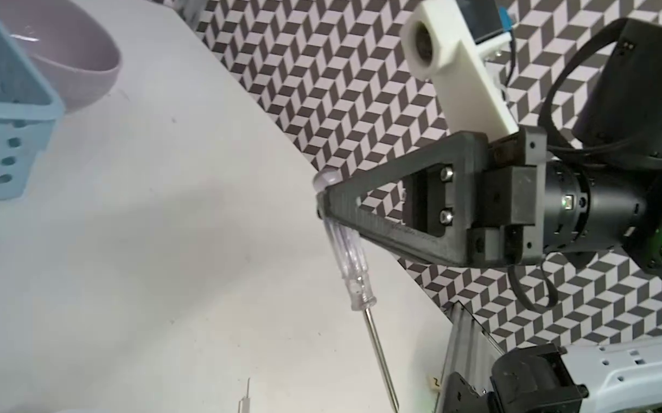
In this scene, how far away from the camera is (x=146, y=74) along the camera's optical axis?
50.5 centimetres

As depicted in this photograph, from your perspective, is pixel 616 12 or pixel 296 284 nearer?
pixel 296 284

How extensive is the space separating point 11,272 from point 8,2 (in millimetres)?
255

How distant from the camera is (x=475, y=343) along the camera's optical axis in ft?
2.030

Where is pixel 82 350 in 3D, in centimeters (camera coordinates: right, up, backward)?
(-16.3, -9.0, -22.9)

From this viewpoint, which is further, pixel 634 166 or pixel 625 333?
pixel 625 333

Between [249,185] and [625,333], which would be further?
[625,333]

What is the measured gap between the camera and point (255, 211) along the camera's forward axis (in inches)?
18.01

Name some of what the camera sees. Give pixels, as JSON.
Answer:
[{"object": "screwdriver", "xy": [354, 273]}]

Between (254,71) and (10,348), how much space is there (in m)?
0.630

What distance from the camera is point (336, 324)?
0.415 metres

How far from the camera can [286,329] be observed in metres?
0.358

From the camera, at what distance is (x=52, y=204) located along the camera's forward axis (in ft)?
0.951

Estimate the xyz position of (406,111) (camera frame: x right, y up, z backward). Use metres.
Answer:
(0.135, 0.149, -0.675)

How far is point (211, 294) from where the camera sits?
1.076 feet

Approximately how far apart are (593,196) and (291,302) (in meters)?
0.283

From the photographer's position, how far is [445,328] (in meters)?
0.597

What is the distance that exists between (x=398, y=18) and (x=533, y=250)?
557mm
